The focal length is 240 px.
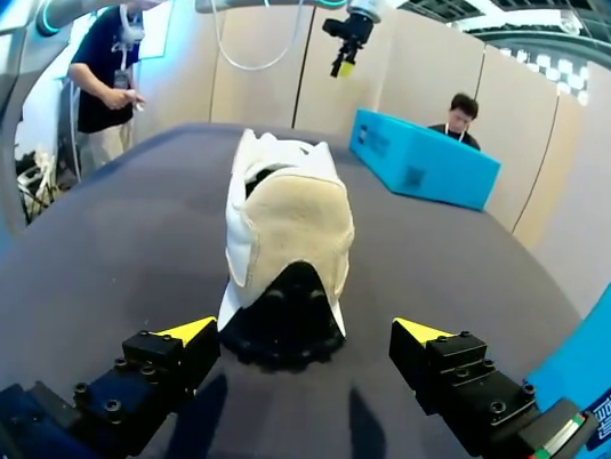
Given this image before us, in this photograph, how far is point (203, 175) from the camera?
390 mm

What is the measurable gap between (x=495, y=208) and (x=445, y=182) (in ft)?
6.524

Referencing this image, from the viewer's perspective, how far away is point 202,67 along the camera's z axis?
1553mm

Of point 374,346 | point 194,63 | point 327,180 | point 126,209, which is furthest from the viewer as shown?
point 194,63

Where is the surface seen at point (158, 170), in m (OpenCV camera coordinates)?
(-0.278, -0.113, 0.385)

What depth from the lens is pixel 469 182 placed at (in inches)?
18.25

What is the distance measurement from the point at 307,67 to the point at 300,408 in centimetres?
183.1

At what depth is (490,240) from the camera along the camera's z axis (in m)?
0.377

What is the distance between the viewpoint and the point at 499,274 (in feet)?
0.919

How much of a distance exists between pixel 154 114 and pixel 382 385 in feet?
7.623

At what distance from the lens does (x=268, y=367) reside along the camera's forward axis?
14.2 centimetres

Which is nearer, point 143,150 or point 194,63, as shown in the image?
point 143,150

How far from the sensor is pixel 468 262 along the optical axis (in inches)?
11.65

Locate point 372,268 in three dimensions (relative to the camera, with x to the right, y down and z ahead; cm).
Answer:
(7.3, 4.2, 25.0)

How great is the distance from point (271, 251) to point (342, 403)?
0.111m

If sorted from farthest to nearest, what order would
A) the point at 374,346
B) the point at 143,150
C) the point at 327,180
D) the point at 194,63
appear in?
the point at 194,63 → the point at 143,150 → the point at 374,346 → the point at 327,180

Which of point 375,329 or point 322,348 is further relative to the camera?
point 375,329

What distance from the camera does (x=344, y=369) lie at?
0.488 feet

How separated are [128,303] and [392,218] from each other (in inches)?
14.26

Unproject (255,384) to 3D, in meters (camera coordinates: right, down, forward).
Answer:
(-0.032, 0.099, 0.129)

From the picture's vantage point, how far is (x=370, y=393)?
0.436 feet

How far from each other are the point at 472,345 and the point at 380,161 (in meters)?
0.511

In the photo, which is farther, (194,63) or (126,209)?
(194,63)
